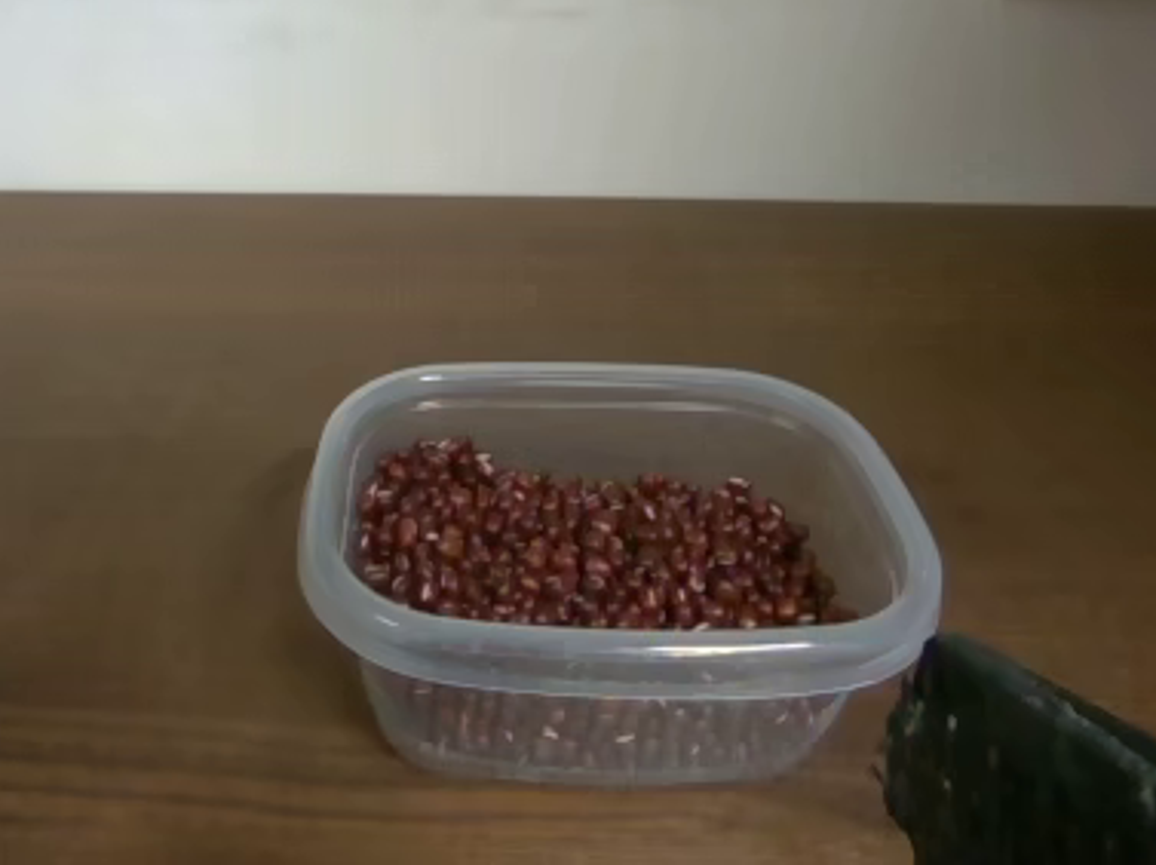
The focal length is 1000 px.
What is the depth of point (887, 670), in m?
0.23
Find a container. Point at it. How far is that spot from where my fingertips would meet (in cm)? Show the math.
Where the fingertips would meet: at (430, 677), depth ≈ 9.5 cm
Container: at (559, 707), depth ≈ 24.0 cm
Ahead = object depth - fingertip depth = 24.0 - 9.5 = 14.5 cm
Right of the fingertips ≈ 3.1 cm
Down from the fingertips ≈ 6.1 cm
Total distance = √(ahead² + right² + down²) = √(14.5² + 3.1² + 6.1²) = 16.0 cm
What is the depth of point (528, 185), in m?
0.63
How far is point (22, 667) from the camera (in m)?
0.31
